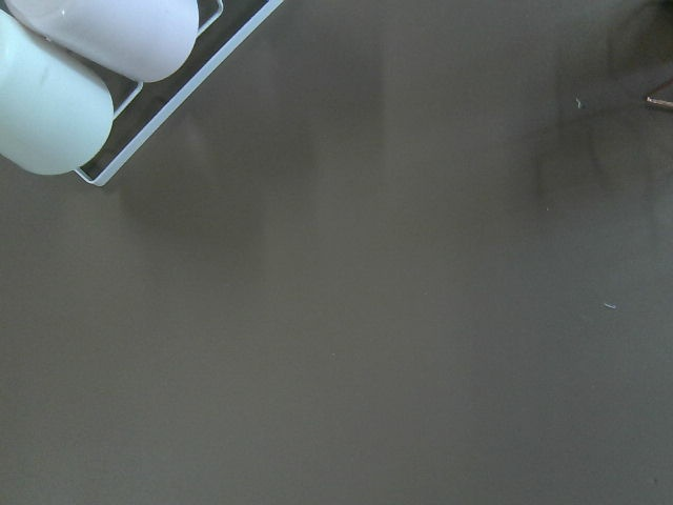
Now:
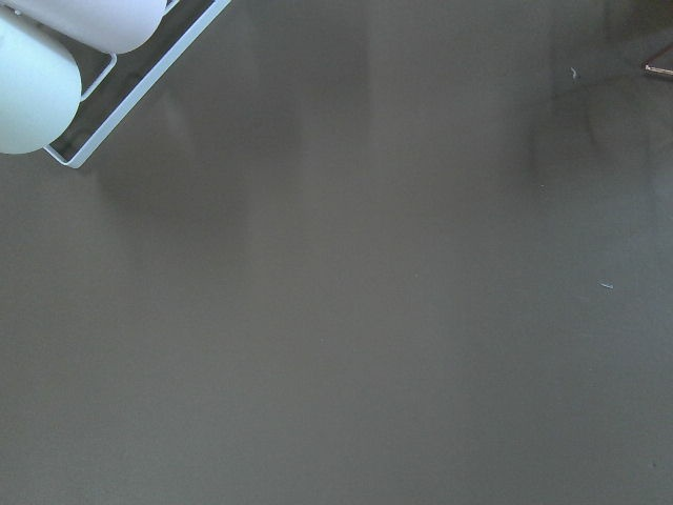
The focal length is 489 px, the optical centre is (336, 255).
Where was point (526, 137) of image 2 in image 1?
[532, 163]
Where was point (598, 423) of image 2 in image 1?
[601, 440]
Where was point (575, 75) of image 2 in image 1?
[580, 105]
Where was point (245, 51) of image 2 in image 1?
[265, 77]
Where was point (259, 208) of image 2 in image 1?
[275, 228]
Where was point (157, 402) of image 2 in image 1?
[174, 413]
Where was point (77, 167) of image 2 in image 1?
[101, 185]
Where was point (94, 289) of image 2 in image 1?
[115, 303]
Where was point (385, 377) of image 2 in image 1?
[395, 392]
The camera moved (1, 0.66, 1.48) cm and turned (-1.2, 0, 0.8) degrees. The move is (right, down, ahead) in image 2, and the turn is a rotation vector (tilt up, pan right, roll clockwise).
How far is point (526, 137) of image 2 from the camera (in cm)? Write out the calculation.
Match in image 1: (532, 163)
Lens distortion: small
Corrected for the turn = (532, 163) rotated by (1.2, 0, -0.8) degrees = (531, 150)
Disparity in y = 150 − 137 = 13 px
Pixels from centre = 150 − 255 = -105 px
Depth = (focal length × move down − pixels from centre × move ahead) ÷ disparity = (489 × 0.66 − (-105) × 1.48) ÷ 13 = (322.74 − (-155.4)) ÷ 13 = 478.14 ÷ 13 = 36.8 cm
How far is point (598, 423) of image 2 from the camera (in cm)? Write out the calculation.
Match in image 1: (601, 440)
Lens distortion: small
Corrected for the turn = (601, 440) rotated by (1.2, 0, -0.8) degrees = (601, 425)
Disparity in x = 601 − 598 = 3 px, too small to triangulate
Depth ≈ 36.7 cm
